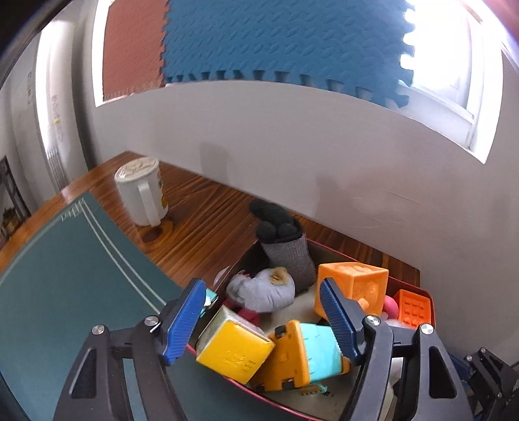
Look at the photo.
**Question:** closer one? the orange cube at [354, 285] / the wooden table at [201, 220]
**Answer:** The orange cube.

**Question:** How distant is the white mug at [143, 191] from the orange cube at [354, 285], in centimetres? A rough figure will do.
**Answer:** Approximately 31 centimetres.

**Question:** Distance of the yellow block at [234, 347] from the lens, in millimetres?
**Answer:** Approximately 127 millimetres.

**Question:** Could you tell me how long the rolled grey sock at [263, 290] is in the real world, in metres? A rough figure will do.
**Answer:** Approximately 0.07 metres.

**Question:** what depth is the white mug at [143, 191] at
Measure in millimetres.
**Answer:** Approximately 267 millimetres.

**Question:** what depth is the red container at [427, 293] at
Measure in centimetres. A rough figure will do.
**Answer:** Approximately 18 centimetres.

